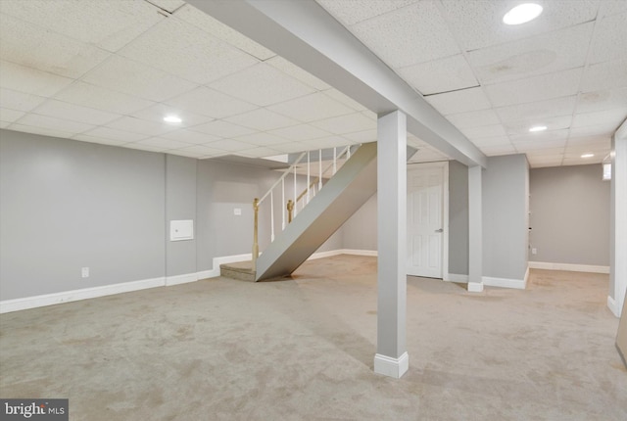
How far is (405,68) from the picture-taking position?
7.75ft

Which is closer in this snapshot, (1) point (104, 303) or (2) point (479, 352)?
(2) point (479, 352)

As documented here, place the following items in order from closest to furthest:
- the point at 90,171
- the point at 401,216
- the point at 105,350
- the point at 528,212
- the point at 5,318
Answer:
the point at 401,216
the point at 105,350
the point at 5,318
the point at 90,171
the point at 528,212

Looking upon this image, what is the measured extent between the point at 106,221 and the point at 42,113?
2.05 m

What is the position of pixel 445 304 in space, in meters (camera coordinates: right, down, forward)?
(1.82, 1.29, 4.63)

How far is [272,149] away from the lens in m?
5.36

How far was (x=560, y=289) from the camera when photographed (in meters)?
5.48

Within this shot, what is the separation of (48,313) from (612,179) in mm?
7202

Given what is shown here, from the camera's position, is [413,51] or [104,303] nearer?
[413,51]

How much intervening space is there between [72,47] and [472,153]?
15.2 ft

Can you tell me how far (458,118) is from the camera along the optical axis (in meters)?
3.53

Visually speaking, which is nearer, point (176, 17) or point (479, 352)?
point (176, 17)

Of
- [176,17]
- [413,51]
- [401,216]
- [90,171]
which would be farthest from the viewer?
[90,171]

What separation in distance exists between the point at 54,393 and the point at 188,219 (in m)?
4.05

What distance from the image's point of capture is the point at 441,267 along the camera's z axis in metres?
6.31

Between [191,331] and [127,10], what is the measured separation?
117 inches

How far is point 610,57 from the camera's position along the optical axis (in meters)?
2.17

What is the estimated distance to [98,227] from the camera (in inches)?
199

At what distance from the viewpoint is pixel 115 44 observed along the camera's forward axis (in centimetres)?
208

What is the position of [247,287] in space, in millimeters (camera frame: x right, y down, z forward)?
(-1123, 1305, 5707)

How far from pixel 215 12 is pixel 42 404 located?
2661mm

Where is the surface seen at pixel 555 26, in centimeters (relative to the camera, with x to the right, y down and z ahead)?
(131, -99, 182)

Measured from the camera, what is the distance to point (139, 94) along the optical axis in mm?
2934
